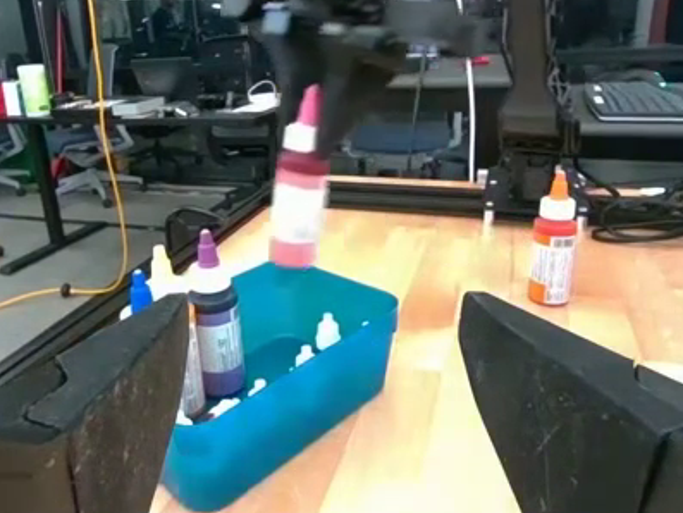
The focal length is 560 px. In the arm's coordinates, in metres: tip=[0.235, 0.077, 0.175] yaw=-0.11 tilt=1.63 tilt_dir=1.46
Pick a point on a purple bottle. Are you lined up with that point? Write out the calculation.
Purple bottle: at (215, 324)
Where the gripper would land if lowered vertically: below the picture
Error right in the picture ≈ -0.052 m
Error up in the picture ≈ 0.195 m
Picture right, in the arm's axes = (cos(yaw), sin(yaw)) = (cos(-0.11), sin(-0.11)) = (0.994, -0.110)
Picture up, in the arm's axes = (-sin(yaw), cos(yaw)) = (0.110, 0.994)
Move = error right × picture right + error up × picture up = -0.052 × (0.994, -0.110) + 0.195 × (0.110, 0.994) = (-0.030, 0.200) m
New position = tip + move = (0.235, 0.077) + (-0.030, 0.200) = (0.205, 0.277) m
Distance to move = √((-0.030)² + 0.200²) = 0.202 m
Lined up (within 0.02 m)? 0.202 ≥ 0.02, so no
